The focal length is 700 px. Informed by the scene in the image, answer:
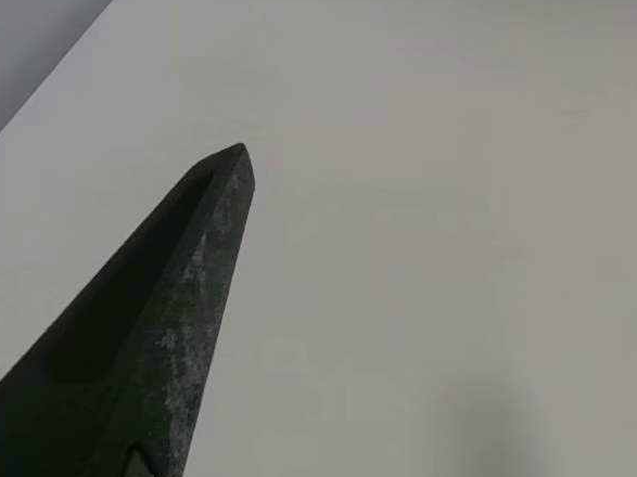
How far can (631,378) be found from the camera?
0.667 ft

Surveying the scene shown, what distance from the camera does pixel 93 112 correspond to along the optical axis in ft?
1.203

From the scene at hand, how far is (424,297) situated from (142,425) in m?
0.168

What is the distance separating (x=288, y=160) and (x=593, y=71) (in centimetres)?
15.6

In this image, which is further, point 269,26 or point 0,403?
point 269,26

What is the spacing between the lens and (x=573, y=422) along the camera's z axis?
19.8cm

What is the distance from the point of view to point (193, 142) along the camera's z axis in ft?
1.097

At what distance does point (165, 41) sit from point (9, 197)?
0.135m

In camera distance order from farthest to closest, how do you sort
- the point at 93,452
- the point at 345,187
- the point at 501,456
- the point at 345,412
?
1. the point at 345,187
2. the point at 345,412
3. the point at 501,456
4. the point at 93,452

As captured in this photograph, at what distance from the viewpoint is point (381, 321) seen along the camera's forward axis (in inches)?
9.39

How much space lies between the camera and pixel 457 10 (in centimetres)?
39.1

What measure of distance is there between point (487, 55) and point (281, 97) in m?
0.108

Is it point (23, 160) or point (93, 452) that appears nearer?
point (93, 452)

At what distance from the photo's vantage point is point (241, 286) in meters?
0.262

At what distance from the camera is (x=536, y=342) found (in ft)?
0.722

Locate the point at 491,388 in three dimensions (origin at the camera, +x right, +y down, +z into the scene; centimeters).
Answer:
(5.3, 4.6, 21.2)

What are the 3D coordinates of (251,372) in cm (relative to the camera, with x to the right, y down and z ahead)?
(-2.0, 4.2, 23.5)

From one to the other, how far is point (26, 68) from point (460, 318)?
0.971ft

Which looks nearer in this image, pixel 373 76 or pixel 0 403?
pixel 0 403

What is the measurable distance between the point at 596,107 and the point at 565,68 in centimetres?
3.8

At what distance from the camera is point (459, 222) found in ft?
0.873

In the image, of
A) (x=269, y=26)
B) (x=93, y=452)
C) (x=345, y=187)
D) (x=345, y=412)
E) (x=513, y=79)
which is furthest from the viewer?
(x=269, y=26)

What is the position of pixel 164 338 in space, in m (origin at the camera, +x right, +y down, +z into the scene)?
(-0.018, 0.012, 0.090)
